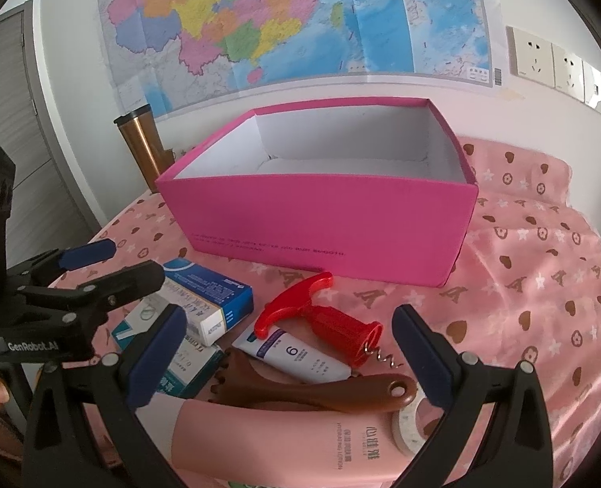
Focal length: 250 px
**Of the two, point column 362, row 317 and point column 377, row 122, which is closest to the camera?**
Point column 362, row 317.

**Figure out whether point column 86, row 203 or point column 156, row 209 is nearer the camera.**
Point column 156, row 209.

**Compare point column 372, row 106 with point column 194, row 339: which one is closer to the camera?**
Point column 194, row 339.

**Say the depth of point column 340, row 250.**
202 mm.

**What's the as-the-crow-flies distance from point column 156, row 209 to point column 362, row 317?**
406 mm.

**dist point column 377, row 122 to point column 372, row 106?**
27 mm.

